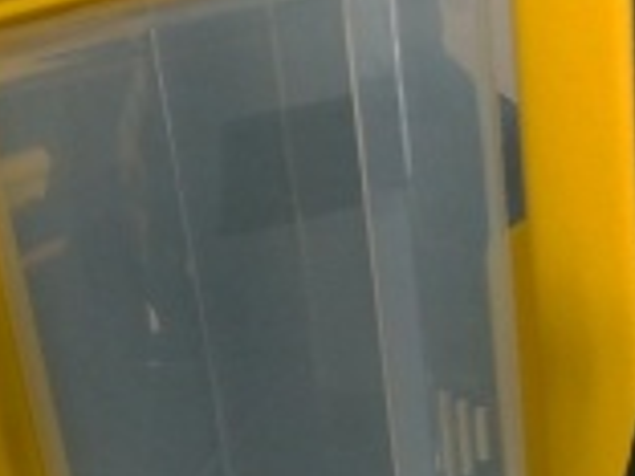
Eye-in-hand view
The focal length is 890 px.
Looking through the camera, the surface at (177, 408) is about 137 mm away.
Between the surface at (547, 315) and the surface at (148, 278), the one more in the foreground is the surface at (547, 315).
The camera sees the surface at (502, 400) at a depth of 114 mm.
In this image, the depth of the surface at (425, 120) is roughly 105 mm.
